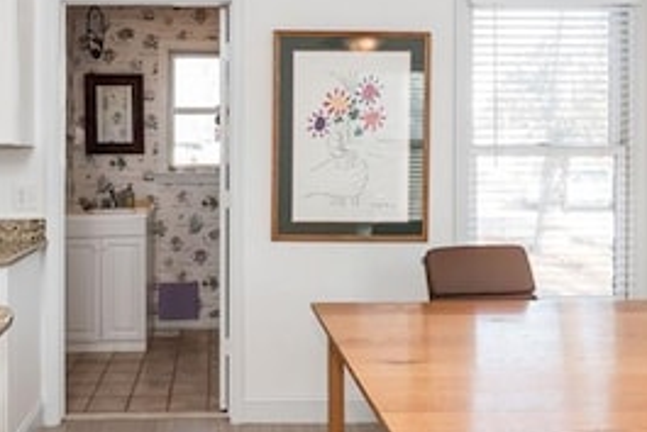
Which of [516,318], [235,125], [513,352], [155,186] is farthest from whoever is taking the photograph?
[155,186]

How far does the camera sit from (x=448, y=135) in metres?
3.39

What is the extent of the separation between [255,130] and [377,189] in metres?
0.66

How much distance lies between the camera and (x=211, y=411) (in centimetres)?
345

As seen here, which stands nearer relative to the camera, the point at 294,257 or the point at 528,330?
the point at 528,330

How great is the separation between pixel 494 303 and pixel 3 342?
6.29 feet

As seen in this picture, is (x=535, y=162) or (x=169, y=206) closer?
(x=535, y=162)

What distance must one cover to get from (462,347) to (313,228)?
1.46 m

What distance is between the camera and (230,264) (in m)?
3.30

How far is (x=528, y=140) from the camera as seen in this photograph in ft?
11.4

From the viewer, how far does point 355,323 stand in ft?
7.12

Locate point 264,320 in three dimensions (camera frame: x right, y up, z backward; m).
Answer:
(-0.31, -0.50, -3.34)

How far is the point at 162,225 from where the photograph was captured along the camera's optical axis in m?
4.86

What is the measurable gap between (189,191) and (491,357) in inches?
132

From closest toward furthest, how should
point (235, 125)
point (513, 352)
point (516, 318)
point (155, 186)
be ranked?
point (513, 352) < point (516, 318) < point (235, 125) < point (155, 186)

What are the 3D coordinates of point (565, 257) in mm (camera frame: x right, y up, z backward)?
(1172, -186, -3570)

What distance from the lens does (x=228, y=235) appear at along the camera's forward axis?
331cm

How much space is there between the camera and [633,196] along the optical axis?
3.57m

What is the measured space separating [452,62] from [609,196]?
1038 millimetres

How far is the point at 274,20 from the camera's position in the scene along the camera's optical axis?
10.5 feet

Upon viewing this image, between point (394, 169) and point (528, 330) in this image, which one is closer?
point (528, 330)

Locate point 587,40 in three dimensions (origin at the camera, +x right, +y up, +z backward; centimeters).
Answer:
(129, 89, -348)

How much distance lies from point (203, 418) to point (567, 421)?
2228mm
